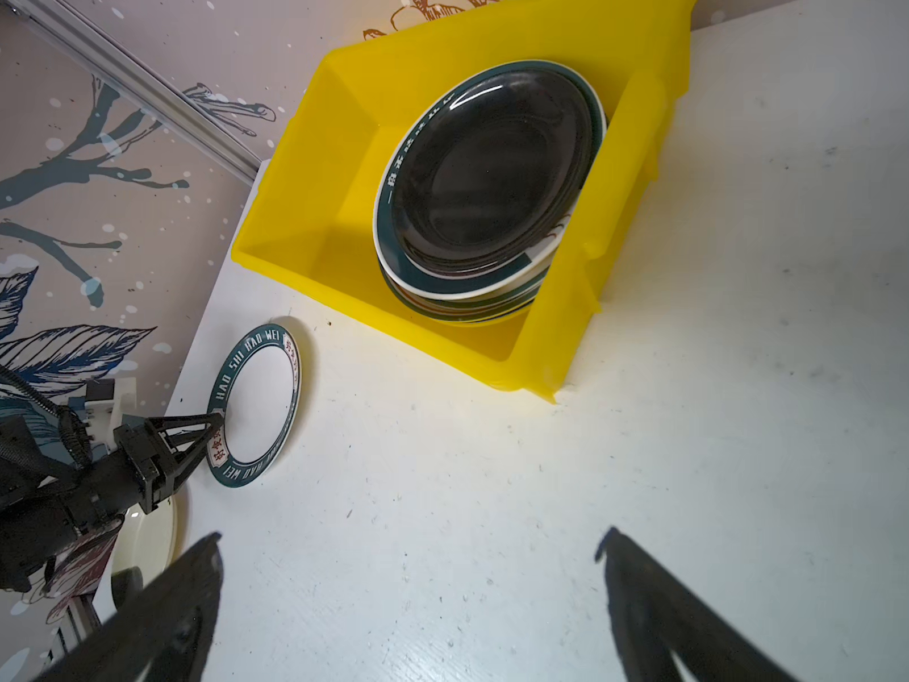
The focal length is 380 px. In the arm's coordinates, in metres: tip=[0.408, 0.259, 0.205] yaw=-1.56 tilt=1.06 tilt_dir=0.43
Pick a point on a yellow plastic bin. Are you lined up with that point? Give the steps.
Yellow plastic bin: at (304, 242)
Where the gripper would land, going straight down: (591, 540)
Offset right in the image ≈ -0.257 m
Offset up in the image ≈ 0.300 m
Image right, in the arm's axes = (cos(yaw), sin(yaw)) = (cos(-1.56), sin(-1.56)) = (0.011, -1.000)
Image up, in the arm's axes = (-sin(yaw), cos(yaw)) = (1.000, 0.011)
Move = offset right × image right + offset up × image up = -0.257 × (0.011, -1.000) + 0.300 × (1.000, 0.011) = (0.297, 0.260) m
Target = tip + move = (0.408, 0.259) + (0.297, 0.260) = (0.705, 0.519) m
Length of the move = √(0.297² + 0.260²) = 0.395 m
Lined up (within 0.02 m)? 0.395 ≥ 0.02, so no
